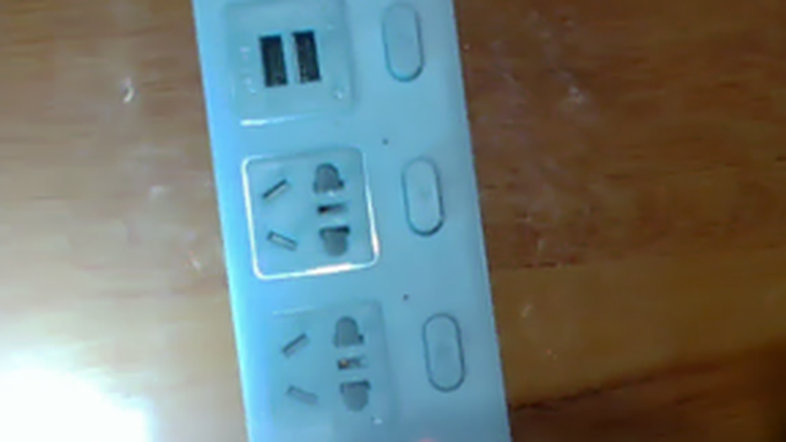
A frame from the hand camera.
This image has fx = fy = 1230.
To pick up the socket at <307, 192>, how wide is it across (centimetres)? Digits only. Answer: 3.3
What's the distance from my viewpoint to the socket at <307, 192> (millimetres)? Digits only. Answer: 330
